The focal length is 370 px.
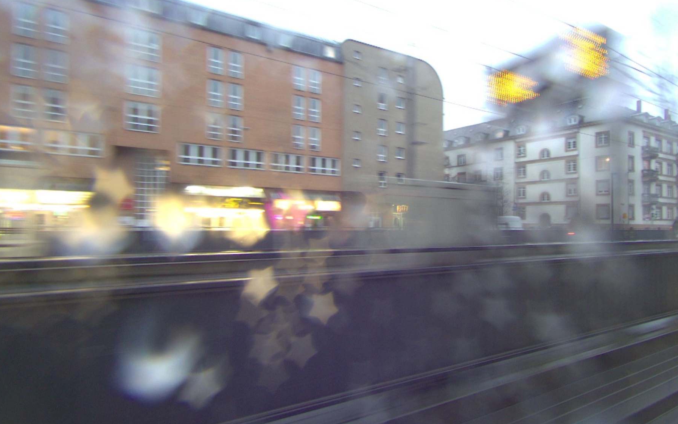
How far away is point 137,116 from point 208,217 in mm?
10224

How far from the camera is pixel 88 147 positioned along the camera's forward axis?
30.8m

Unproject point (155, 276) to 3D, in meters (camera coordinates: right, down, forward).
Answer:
(-4.68, 1.58, 9.63)

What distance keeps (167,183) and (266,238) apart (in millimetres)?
19989

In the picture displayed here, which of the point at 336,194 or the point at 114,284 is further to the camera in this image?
the point at 336,194

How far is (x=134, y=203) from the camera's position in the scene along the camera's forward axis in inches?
1221

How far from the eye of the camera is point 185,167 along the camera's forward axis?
31.4m

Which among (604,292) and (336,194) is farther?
(336,194)

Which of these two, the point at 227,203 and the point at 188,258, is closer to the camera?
the point at 188,258

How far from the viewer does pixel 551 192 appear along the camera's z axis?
54841 millimetres

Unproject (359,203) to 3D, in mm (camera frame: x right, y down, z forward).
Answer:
(2264, -840, 40148)

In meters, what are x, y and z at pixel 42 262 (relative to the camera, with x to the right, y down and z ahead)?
(-7.27, 1.19, 9.33)

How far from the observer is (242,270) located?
1077cm

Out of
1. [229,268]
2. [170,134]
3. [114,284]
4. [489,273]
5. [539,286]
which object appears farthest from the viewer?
[170,134]

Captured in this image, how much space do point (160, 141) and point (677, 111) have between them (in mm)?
31916

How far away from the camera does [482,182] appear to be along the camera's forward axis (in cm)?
347

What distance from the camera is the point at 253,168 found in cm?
3407

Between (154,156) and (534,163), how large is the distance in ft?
172

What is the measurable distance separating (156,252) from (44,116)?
22178mm

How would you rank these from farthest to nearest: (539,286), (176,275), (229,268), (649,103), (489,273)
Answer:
1. (229,268)
2. (176,275)
3. (649,103)
4. (539,286)
5. (489,273)

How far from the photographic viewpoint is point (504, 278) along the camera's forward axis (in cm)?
294

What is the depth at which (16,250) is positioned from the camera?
11.0m

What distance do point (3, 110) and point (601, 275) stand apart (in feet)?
114
